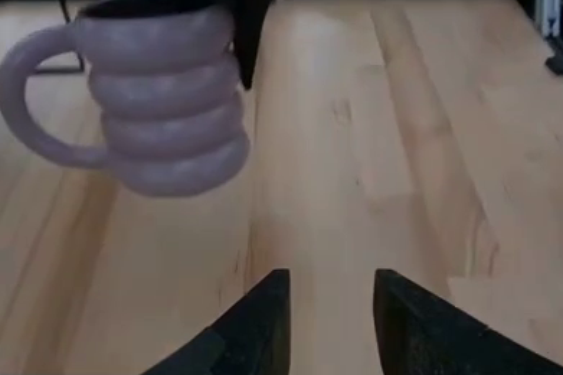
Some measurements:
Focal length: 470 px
Question: From where this photo was taken, how far away is the pale purple ribbed mug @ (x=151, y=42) (inches)? Roughly is fine.
Answer: Approx. 9 inches.

Question: Would the tool's pointing direction hit within 2 inches of the pale purple ribbed mug? Return a boolean.
Answer: False

Question: Is the handle less than 16 inches from where the fingers end? Return a boolean.
Answer: True

